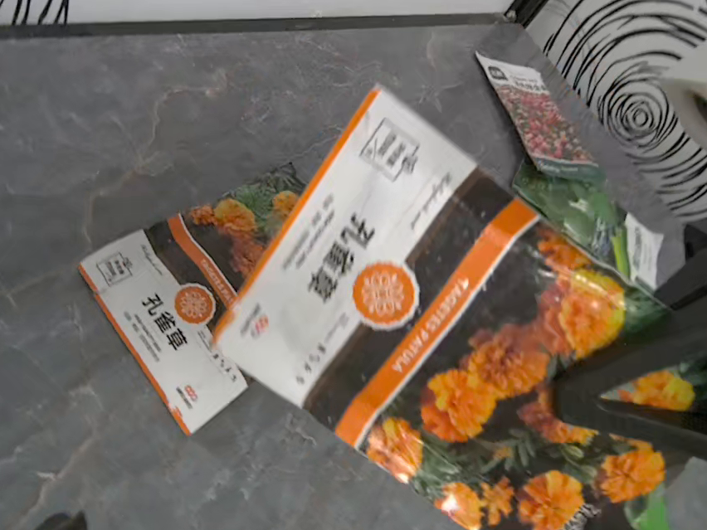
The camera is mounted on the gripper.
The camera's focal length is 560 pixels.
Query: In this image, which is closer: pixel (x=524, y=333) or pixel (x=101, y=235)?
Result: pixel (x=524, y=333)
Query: How far does the camera sit from pixel (x=55, y=90)? Give it in inches. Just the number.
Result: 14.0
Query: What is the distance between the camera and pixel (x=664, y=323)? Give it in inches. Just the number.
Result: 7.9
Query: So how far away from us is pixel (x=412, y=393) in this picture? Give it in inches. Just the number.
Result: 8.5
Query: What distance separates pixel (x=453, y=237) from the camera? Give it in inches. Just the number.
Result: 7.8
Query: At what distance from the camera does pixel (x=251, y=148) appear? Give it in inches. Just the number.
Result: 16.4
Query: Pixel (x=524, y=333) and pixel (x=55, y=90): distance? Give it in inches. Just the number.
Result: 13.0
